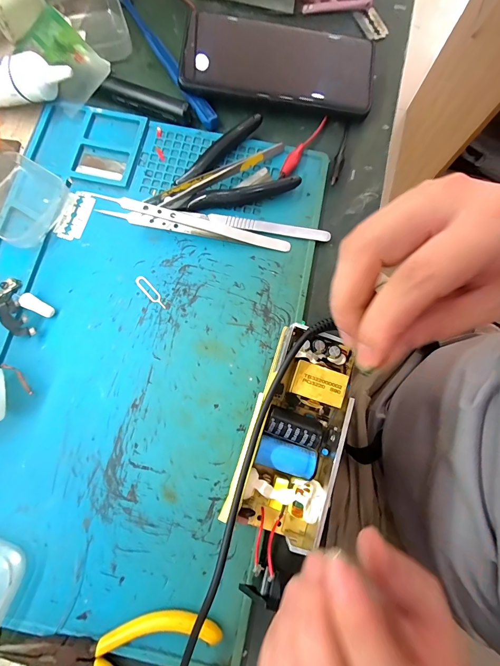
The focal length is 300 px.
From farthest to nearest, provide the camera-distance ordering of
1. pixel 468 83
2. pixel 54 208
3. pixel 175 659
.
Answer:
pixel 468 83 > pixel 54 208 > pixel 175 659

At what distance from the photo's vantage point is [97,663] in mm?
177

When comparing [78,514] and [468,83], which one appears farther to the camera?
[468,83]

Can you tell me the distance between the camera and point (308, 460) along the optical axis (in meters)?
0.19

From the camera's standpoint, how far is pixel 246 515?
0.18m

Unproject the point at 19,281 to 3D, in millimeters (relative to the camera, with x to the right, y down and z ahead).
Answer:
(-173, -39, 226)

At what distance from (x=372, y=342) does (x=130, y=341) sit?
0.17 meters

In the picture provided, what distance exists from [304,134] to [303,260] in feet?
0.40

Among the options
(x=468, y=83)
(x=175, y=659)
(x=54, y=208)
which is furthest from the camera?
(x=468, y=83)

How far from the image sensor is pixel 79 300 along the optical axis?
22.9cm

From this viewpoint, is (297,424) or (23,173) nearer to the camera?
(297,424)

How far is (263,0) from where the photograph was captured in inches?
11.27

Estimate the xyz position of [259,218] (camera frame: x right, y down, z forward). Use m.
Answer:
(0.008, -0.093, 0.246)

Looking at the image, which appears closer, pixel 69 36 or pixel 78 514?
pixel 78 514

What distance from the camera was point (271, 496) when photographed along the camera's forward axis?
0.18 meters

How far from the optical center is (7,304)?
0.22m

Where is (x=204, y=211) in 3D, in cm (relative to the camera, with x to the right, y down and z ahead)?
(-3.6, -9.8, 24.2)

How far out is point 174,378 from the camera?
22.0 centimetres

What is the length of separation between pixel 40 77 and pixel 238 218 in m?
0.19

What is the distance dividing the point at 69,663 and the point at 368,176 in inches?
15.47

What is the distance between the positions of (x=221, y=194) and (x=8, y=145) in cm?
19.4

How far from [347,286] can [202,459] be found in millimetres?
151

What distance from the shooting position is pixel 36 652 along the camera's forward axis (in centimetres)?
17.7
